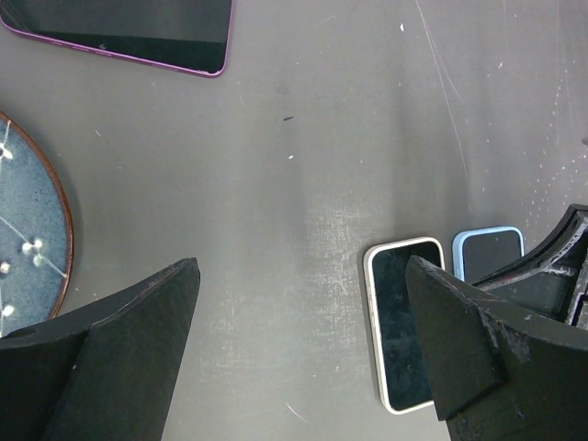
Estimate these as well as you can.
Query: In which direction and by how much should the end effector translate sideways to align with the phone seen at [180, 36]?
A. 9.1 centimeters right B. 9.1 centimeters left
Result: B
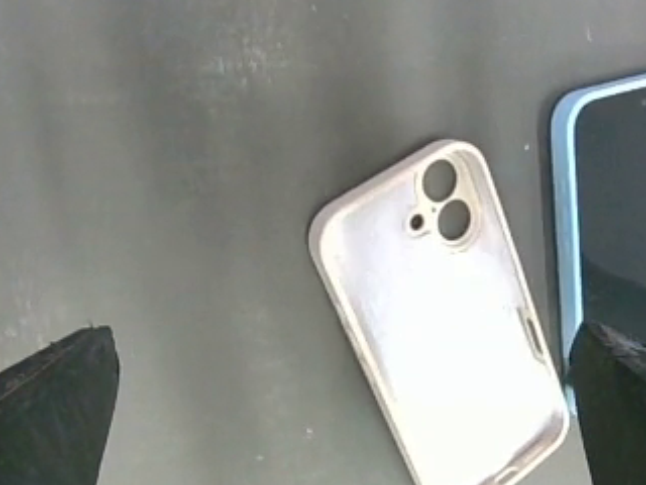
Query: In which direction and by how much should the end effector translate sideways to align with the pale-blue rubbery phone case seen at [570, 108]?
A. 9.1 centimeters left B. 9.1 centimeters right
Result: B
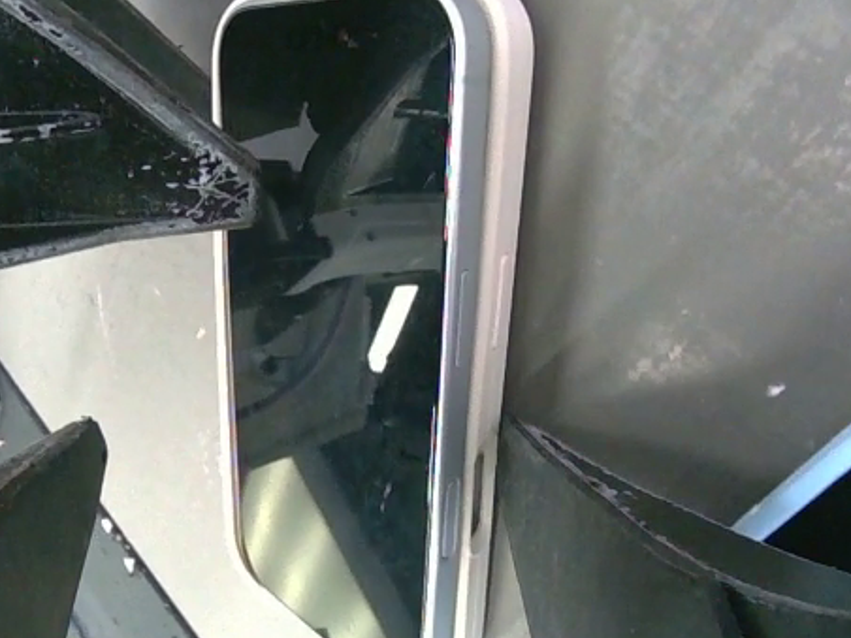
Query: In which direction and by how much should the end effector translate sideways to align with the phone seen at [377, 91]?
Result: 1.4 centimeters right.
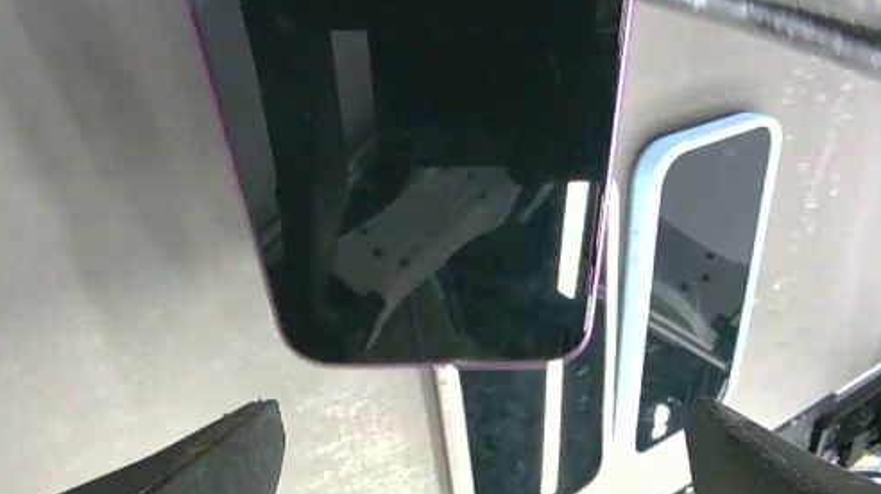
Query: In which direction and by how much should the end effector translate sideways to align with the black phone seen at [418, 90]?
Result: 1.1 centimeters left.
